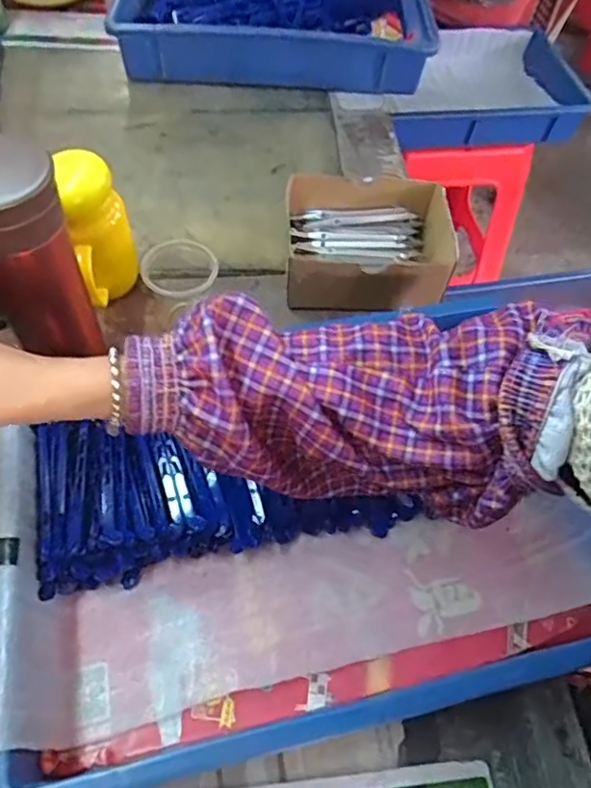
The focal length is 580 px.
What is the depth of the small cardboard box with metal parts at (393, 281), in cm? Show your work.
Edge pixels: (288, 246), (458, 246)
Real size ≈ 17.3 cm
Size in the image = 458 − 288 = 170 px
Distance = focal length × real size / size in the image = 580 × 17.3 / 170 = 59.0 cm
